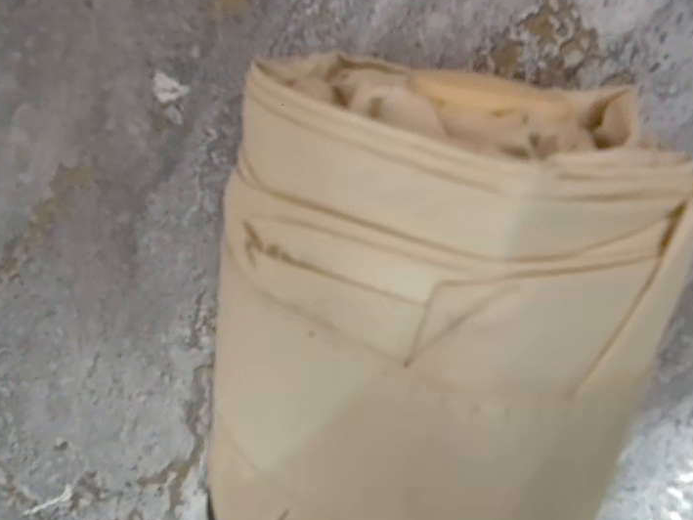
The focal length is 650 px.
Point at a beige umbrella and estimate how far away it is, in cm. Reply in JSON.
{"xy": [467, 224], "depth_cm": 7.5}
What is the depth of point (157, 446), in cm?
14.9
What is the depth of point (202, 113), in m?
0.123
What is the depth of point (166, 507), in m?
0.155
